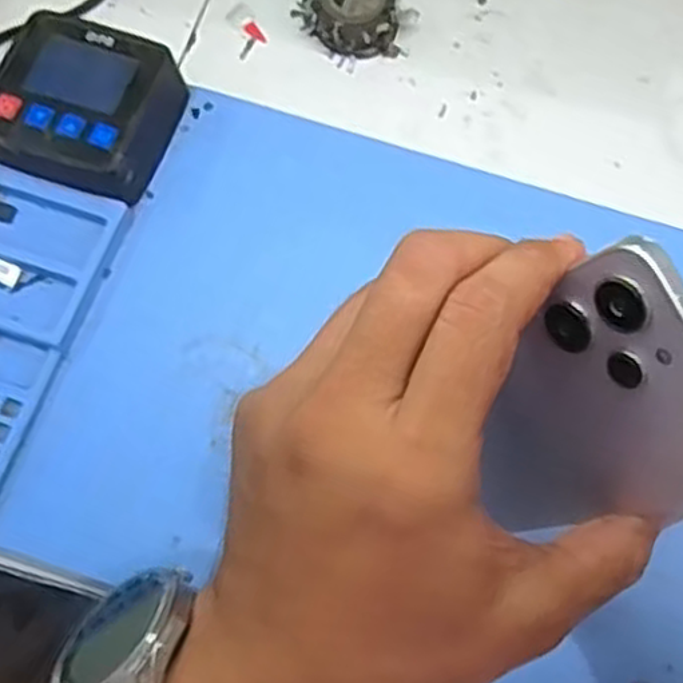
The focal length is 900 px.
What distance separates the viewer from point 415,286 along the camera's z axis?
0.726 ft

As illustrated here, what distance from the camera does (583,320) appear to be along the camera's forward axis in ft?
0.782

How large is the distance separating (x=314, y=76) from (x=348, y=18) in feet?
0.107

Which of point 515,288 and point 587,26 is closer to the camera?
point 515,288

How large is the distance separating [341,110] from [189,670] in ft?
0.897

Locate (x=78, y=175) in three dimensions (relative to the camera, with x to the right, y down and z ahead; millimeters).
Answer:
(-109, -69, 395)

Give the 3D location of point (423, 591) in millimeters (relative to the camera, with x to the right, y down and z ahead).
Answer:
(20, 60, 216)

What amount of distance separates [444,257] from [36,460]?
0.233m

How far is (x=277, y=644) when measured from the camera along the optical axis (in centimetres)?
23.4

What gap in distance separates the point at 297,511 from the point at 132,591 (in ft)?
0.268

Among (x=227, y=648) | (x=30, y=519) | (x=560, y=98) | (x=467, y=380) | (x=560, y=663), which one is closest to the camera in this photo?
(x=467, y=380)

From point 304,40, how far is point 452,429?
0.293m

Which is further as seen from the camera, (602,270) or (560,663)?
(560,663)

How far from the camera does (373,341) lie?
0.726 feet

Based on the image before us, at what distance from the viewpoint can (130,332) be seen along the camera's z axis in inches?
16.03

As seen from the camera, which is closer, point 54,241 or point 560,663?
point 560,663

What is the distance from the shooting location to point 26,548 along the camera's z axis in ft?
1.257

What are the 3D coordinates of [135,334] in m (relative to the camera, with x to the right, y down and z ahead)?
(-0.089, -0.003, 0.408)

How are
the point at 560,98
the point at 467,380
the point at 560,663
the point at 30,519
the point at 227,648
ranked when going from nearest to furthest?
the point at 467,380
the point at 227,648
the point at 560,663
the point at 30,519
the point at 560,98

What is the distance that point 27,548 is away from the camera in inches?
15.11

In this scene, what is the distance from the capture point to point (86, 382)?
15.73 inches

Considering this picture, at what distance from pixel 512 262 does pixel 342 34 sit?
9.34 inches

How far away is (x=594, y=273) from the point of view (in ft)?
0.753
